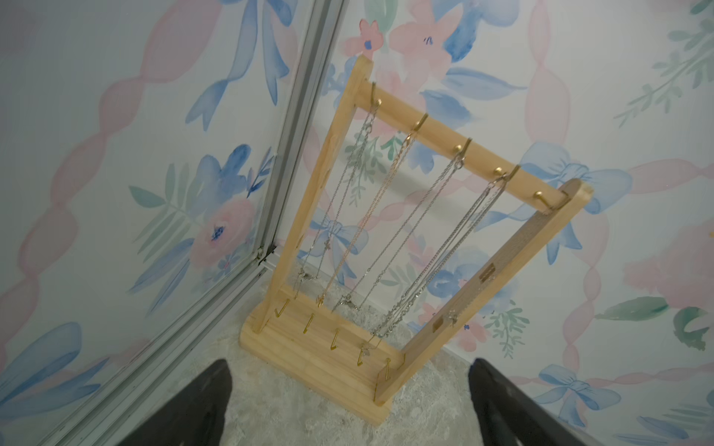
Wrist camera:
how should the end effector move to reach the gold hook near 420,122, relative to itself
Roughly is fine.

Right: 6 centimetres / up: 6 centimetres / forward: 18 centimetres.

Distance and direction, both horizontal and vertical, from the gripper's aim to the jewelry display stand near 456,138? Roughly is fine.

Right: 9 centimetres / up: 5 centimetres.

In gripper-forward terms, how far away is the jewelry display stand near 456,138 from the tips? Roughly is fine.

Approximately 17 centimetres.

